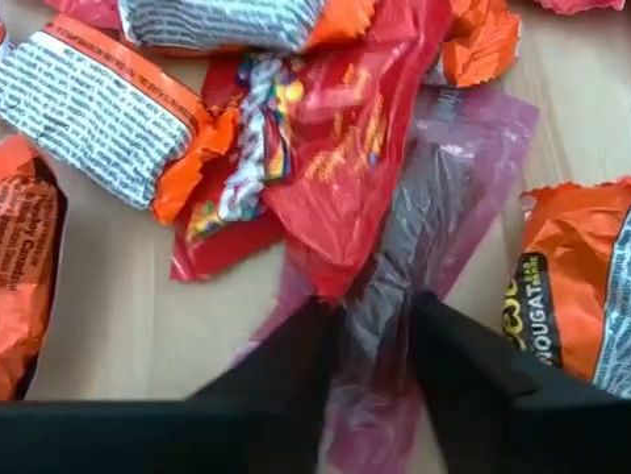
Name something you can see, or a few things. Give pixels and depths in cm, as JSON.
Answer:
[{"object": "pinkish-mauve candy", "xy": [418, 224], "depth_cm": 9.0}, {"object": "red wrapper", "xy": [339, 146], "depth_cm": 8.3}]

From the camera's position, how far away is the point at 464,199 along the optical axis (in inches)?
3.61

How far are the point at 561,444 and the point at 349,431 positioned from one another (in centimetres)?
4.9

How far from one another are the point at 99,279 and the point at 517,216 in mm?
93

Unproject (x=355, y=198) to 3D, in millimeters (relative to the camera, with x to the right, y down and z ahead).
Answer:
(8, -7, 80)

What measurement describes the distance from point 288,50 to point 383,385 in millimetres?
72

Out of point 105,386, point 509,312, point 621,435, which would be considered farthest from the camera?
point 105,386

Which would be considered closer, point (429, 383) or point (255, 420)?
point (255, 420)

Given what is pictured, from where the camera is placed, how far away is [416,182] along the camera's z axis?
9.2cm

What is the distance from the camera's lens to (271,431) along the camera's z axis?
52 millimetres

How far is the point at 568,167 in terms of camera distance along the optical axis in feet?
0.314

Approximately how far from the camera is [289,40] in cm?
8.6

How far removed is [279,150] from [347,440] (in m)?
0.061

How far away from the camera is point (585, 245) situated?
0.234ft

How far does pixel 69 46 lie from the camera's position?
0.090m

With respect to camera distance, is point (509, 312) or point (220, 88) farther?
point (220, 88)

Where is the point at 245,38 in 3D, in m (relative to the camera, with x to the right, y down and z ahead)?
(-0.014, -0.041, 0.089)

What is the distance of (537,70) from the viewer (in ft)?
0.334
